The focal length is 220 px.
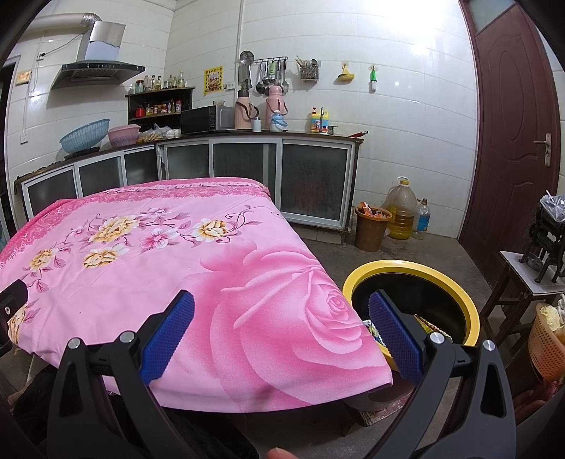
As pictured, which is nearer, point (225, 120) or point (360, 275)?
point (360, 275)

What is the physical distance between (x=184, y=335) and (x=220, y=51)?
259.8cm

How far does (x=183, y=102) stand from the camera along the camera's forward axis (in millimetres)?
2053

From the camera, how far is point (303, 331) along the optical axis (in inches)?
7.84

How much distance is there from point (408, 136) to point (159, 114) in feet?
8.512

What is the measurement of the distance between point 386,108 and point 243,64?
1.430m

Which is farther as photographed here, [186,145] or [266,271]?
[186,145]

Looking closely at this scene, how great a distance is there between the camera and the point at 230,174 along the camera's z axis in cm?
159.3

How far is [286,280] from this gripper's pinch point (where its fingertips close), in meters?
0.152

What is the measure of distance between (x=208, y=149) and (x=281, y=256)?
4.970 ft

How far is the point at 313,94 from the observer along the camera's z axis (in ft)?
5.406

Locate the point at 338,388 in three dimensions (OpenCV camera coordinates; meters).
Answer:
(0.050, 0.142, 0.151)

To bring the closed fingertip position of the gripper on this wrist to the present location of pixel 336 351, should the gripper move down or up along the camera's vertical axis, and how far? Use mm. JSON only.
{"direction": "down", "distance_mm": 80}

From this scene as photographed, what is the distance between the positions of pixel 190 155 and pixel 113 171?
28.08 inches

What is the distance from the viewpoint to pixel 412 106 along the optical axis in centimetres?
139.5

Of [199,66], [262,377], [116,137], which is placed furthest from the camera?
[199,66]

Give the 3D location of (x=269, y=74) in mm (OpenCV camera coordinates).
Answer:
(-124, -1466, 1669)

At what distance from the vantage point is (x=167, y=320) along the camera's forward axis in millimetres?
75

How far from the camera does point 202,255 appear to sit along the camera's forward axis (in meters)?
0.336

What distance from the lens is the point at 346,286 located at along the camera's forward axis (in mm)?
351

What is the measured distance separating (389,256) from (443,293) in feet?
3.685

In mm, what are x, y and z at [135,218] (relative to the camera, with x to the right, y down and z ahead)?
(-366, -28, 451)

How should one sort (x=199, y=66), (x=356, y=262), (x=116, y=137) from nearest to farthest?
(x=356, y=262)
(x=116, y=137)
(x=199, y=66)

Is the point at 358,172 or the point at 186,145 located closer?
the point at 186,145

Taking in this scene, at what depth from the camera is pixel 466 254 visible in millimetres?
1392

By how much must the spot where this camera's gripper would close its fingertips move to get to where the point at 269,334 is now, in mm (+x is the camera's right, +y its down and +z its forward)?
(-14, 66, 65)

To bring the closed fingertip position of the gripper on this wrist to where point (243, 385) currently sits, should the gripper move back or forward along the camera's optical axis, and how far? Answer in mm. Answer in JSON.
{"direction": "forward", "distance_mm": 19}
